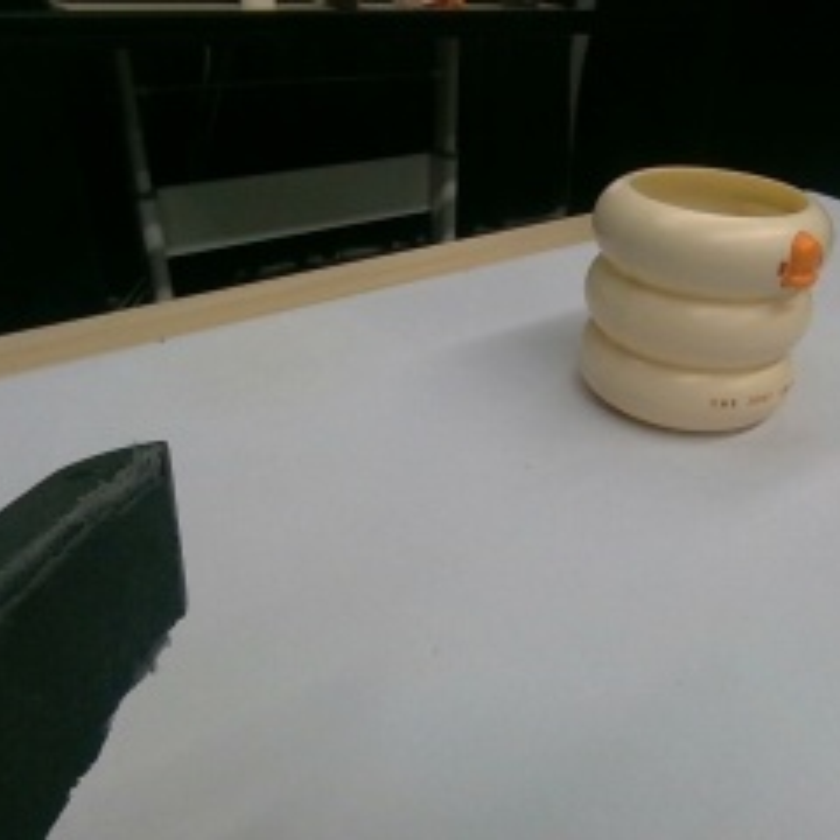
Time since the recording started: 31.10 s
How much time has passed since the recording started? 31.10 s
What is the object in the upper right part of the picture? A cream ringed cup or pot
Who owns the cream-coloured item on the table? The photo can't tell.
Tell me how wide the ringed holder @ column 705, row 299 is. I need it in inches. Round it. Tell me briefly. About 4in, judging by the image.
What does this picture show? A cream, three-ringed container with a small orange decoration stands on a pale tabletop, with a dark, worn-edged piece at the lower left and a dim background behind.
